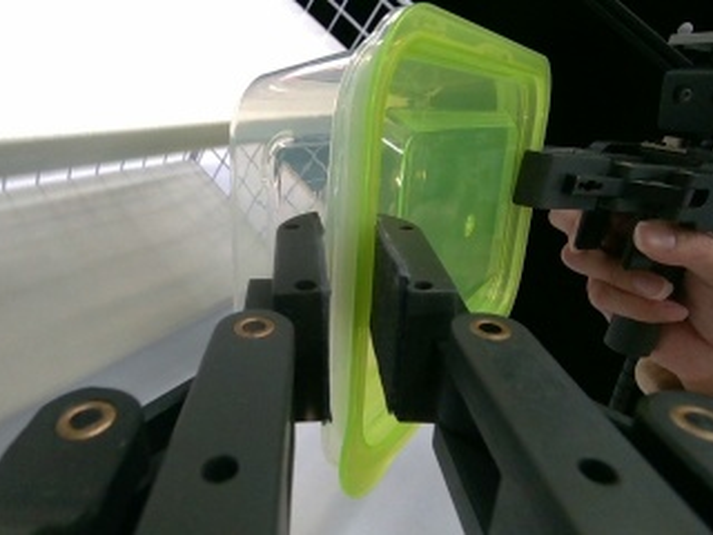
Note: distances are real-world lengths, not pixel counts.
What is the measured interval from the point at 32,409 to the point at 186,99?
387mm

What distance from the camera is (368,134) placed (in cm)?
9.7

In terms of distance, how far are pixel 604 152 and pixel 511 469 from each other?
9.96 inches

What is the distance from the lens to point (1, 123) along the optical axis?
1.183 feet

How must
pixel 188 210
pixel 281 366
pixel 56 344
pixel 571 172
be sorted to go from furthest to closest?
pixel 188 210, pixel 56 344, pixel 571 172, pixel 281 366

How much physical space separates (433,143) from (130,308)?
0.248m

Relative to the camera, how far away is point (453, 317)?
84mm

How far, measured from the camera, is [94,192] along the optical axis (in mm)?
369

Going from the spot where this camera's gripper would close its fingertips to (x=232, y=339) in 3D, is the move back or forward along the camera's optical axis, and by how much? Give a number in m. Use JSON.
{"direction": "back", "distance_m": 0.043}

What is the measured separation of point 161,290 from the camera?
35.4 cm

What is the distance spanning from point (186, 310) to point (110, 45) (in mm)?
351

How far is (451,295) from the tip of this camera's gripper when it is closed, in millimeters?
33

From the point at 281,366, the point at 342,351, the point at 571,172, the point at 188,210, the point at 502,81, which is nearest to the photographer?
the point at 281,366

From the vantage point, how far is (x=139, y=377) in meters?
0.313

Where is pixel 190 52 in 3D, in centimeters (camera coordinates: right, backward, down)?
(-21.5, -60.4, -27.9)

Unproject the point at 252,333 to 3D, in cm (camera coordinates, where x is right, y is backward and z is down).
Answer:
(-1.6, -7.2, 1.0)

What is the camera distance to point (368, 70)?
0.097 meters

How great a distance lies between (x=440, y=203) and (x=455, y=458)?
0.142 meters

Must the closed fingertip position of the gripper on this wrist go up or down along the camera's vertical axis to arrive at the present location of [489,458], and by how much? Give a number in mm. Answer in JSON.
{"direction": "down", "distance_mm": 22}

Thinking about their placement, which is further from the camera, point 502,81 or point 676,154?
point 676,154

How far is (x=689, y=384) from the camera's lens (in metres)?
0.288

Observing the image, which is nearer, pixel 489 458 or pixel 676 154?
pixel 489 458

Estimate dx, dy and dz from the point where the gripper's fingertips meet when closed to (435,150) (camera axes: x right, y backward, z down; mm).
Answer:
(31, -80, -52)

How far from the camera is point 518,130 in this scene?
22.2 cm

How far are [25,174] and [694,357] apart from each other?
452 millimetres

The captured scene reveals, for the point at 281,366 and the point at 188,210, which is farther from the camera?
the point at 188,210

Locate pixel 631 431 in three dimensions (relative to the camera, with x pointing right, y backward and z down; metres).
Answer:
(0.035, -0.066, 0.021)
